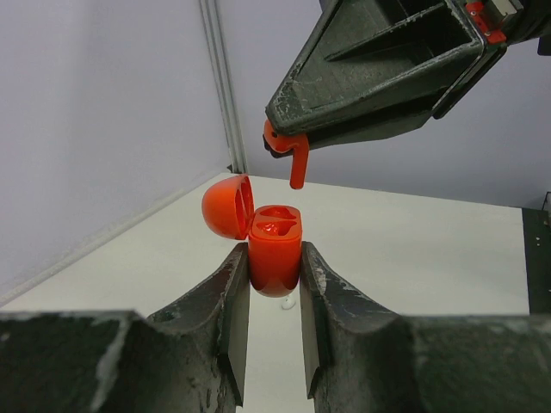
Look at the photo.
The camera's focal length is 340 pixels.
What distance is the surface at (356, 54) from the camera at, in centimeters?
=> Around 13.0 cm.
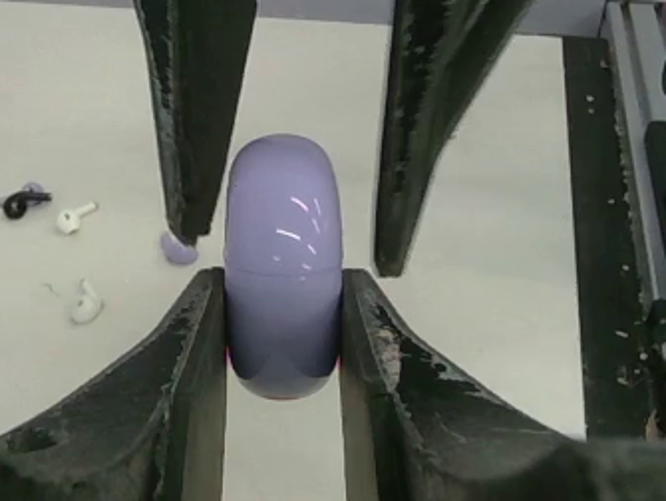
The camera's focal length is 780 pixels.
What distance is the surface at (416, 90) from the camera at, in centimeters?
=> Around 13.1 cm.
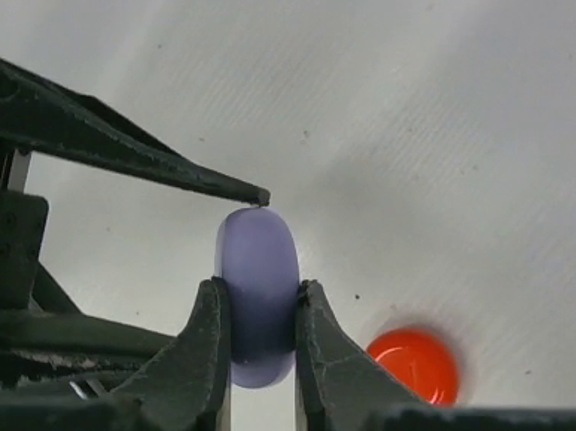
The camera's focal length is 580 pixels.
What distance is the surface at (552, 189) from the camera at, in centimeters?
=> Around 27.1 cm.
